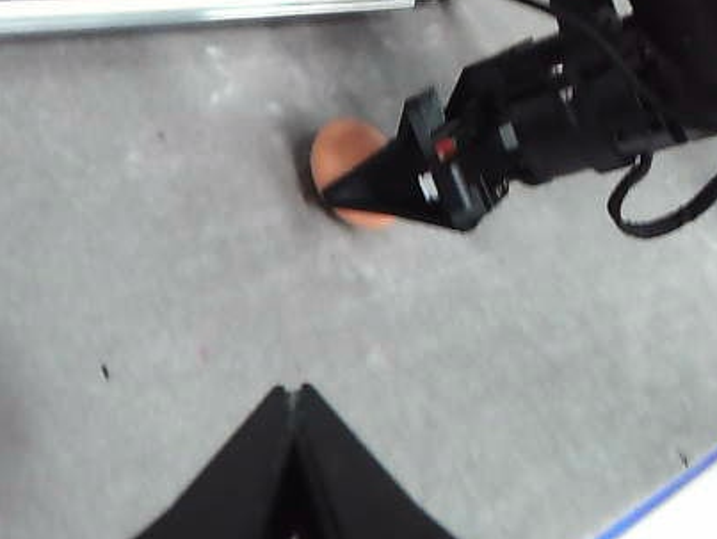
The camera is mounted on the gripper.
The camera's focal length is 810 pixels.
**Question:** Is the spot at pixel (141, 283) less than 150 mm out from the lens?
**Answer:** no

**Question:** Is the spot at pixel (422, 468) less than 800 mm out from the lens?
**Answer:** yes

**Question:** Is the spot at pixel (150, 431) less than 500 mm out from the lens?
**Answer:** yes

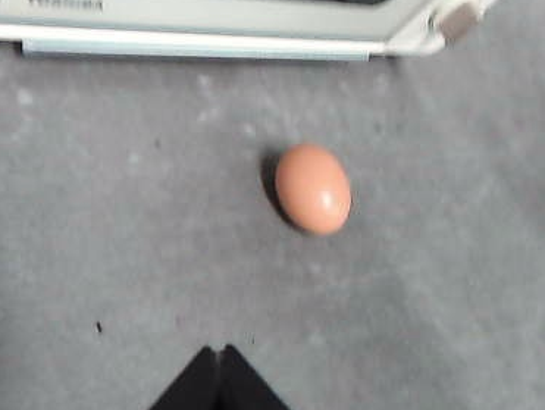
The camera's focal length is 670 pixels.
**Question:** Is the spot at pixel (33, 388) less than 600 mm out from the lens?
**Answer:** yes

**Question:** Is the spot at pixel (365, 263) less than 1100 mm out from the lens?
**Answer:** yes

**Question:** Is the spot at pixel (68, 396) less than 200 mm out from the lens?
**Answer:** no

